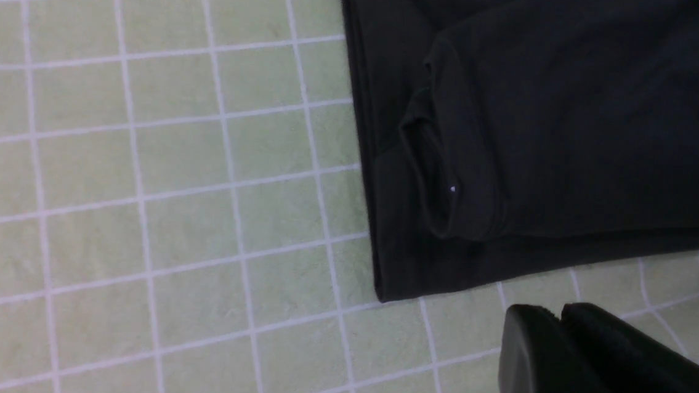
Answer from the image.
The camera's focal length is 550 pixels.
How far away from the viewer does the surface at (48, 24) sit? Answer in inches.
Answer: 11.8in.
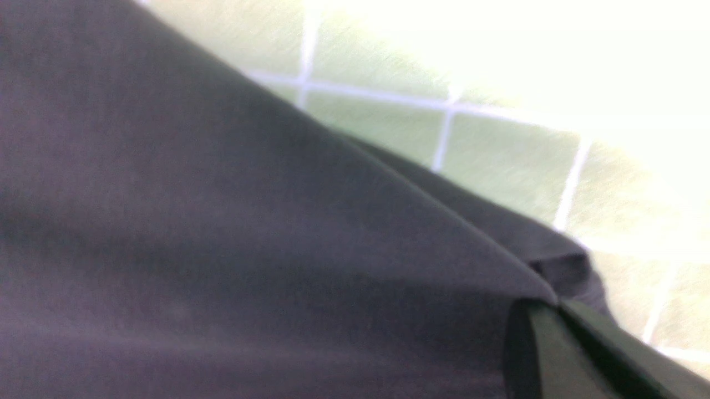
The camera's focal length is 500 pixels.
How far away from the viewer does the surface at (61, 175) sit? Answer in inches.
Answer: 5.7in.
